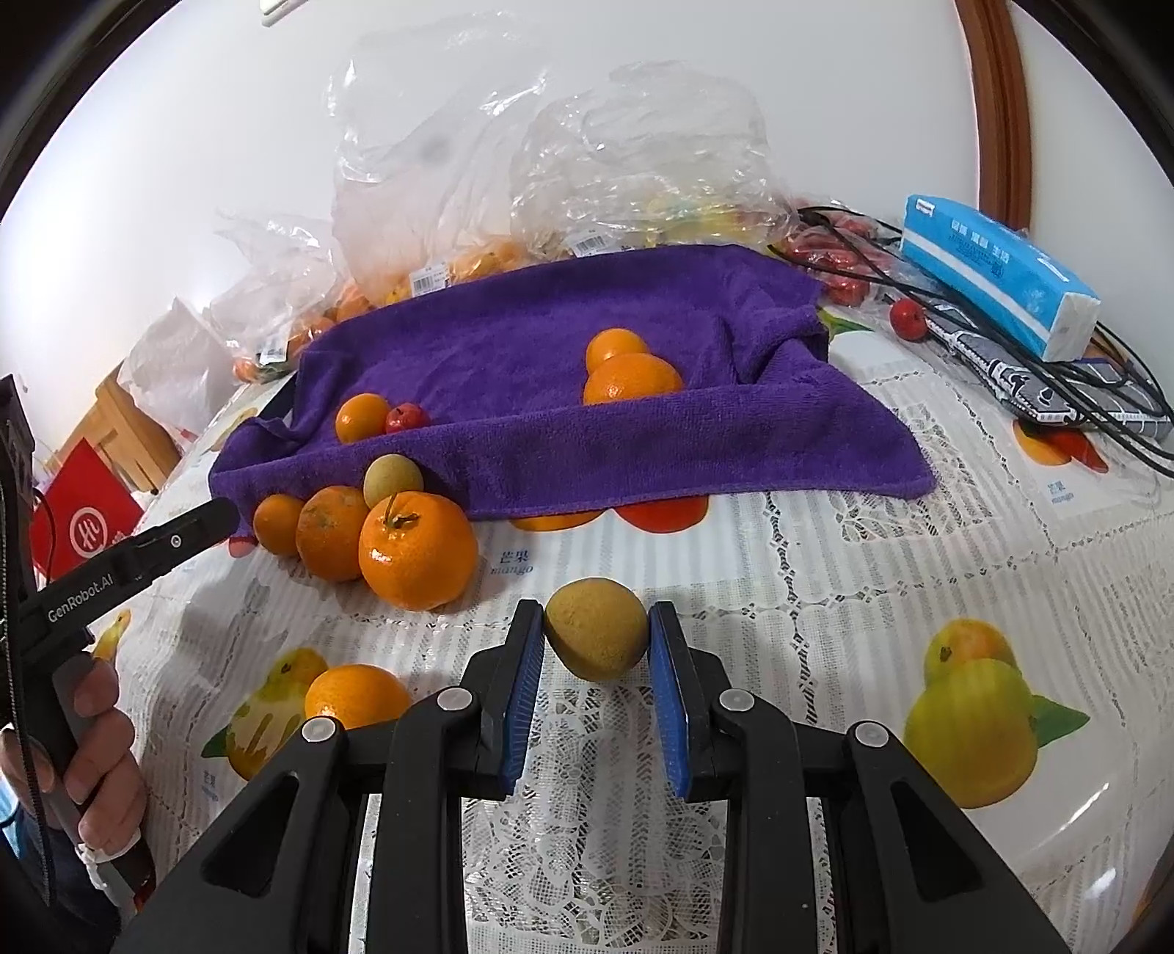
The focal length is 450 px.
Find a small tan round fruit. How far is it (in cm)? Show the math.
Location: (596, 637)
Edge pixels: (568, 584), (628, 671)
Span in the image = sqrt((628 - 568)**2 + (671 - 584)**2) = 106 px
Real span ~ 2.7 cm
Depth = focal length * real span / span in the image = 450 * 2.7 / 106 = 11.5 cm
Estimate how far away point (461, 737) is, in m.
0.070
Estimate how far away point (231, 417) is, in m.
0.363
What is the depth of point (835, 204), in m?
0.325
